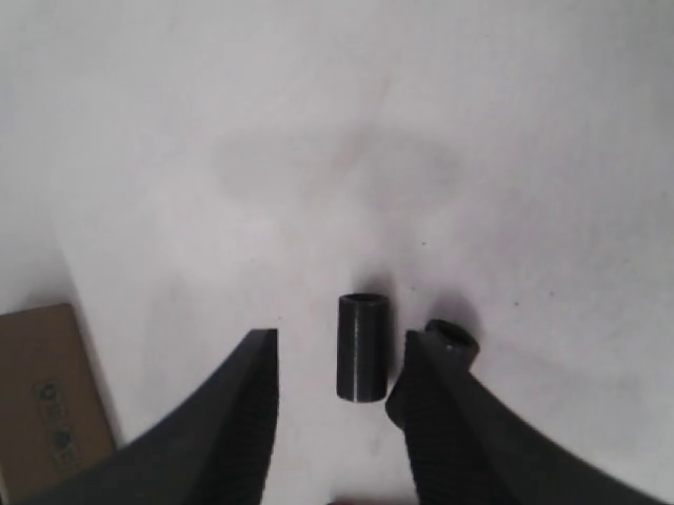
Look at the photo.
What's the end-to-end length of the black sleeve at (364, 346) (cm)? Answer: 3.5
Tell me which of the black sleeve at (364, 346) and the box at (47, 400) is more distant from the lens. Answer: box
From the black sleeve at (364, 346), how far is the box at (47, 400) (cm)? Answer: 15.8
